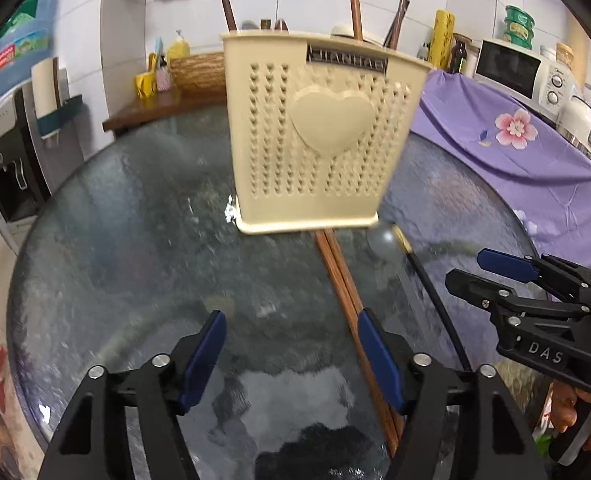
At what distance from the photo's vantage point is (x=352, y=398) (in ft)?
0.390

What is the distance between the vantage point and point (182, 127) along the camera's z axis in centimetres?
40.9

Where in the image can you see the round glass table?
[134,267]

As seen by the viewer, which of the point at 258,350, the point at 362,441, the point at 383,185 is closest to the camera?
the point at 362,441

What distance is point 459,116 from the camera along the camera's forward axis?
64.5 cm

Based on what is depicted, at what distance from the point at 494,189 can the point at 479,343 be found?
0.367 m

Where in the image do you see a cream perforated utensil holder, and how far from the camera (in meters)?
(316, 140), 0.154 meters

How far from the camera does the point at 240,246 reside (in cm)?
19.8

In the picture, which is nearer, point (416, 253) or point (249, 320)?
point (249, 320)

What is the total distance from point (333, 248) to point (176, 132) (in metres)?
0.383

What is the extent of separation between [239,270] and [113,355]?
0.386 feet

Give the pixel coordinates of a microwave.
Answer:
(519,69)

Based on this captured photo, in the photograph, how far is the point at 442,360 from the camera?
0.444ft

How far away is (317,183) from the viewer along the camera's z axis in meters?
0.183

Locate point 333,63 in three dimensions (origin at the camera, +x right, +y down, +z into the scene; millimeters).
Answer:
(23, -105, 115)

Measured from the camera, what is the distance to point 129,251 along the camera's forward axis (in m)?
0.183

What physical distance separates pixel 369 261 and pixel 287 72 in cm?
15.5

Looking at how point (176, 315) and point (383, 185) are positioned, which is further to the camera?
point (383, 185)

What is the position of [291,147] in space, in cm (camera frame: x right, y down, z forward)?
(-0.3, -6.3, 15.7)

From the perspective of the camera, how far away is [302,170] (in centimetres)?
17.3
